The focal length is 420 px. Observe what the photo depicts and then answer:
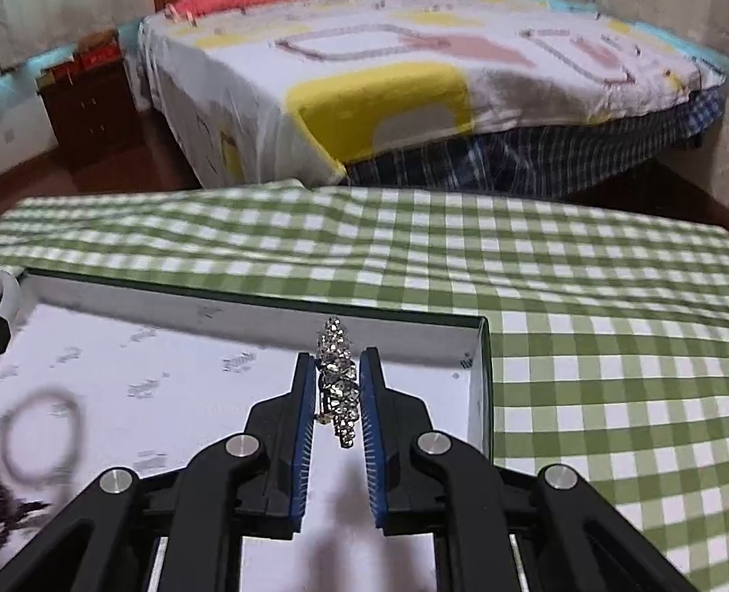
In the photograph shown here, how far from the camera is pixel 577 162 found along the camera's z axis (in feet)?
2.07

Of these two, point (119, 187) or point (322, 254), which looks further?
point (119, 187)

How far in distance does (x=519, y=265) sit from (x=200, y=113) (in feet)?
2.03

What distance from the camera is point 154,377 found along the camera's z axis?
0.21m

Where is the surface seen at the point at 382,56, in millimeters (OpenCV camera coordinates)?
(26, -297, 455)

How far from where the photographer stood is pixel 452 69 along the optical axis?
1.362ft

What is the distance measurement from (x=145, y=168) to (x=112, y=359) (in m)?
1.63

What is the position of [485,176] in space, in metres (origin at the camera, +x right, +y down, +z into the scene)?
(0.151, -0.145, 0.480)

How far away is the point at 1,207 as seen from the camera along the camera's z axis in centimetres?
145.5

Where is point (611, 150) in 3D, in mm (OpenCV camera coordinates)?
(490, -272, 668)

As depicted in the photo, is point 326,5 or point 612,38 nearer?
point 612,38

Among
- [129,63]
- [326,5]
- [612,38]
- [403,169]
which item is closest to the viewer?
[403,169]

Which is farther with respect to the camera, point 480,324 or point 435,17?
point 435,17

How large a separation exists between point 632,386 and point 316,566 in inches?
7.27

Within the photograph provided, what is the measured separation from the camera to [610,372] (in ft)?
0.65

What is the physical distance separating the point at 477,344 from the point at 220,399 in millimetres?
134

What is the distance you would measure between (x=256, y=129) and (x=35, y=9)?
81.81 inches

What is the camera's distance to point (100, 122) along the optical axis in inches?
61.74

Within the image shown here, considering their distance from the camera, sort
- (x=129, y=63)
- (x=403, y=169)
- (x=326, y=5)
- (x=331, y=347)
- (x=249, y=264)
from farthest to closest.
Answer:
(x=129, y=63) > (x=326, y=5) > (x=403, y=169) > (x=249, y=264) > (x=331, y=347)

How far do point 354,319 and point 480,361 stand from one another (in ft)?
0.21

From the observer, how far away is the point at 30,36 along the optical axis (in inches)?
48.47

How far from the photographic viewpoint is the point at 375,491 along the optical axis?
2.77 inches

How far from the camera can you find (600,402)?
7.50 inches
